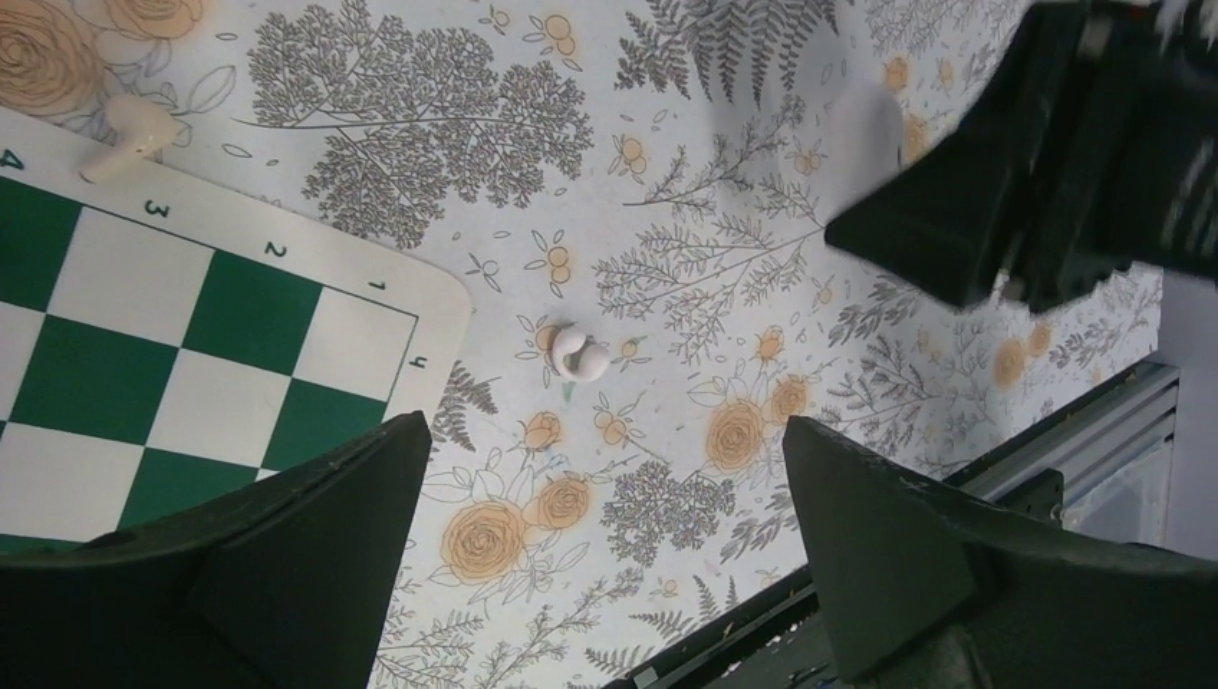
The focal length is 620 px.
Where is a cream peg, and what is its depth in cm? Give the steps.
Position in the image: (127, 132)
Edges: (104, 104), (138, 161)
Apparent span = √((138 − 104)² + (161 − 104)²) = 66 px
Physical span ≈ 1.9 cm
Distance = focal length × physical span / apparent span = 620 × 1.9 / 66 = 17.8 cm
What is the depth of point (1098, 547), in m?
0.072
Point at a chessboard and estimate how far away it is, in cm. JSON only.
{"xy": [158, 373], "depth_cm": 21.4}
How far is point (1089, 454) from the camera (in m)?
0.544
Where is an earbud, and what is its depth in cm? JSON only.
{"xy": [582, 349], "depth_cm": 28.9}
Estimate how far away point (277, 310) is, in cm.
22.8
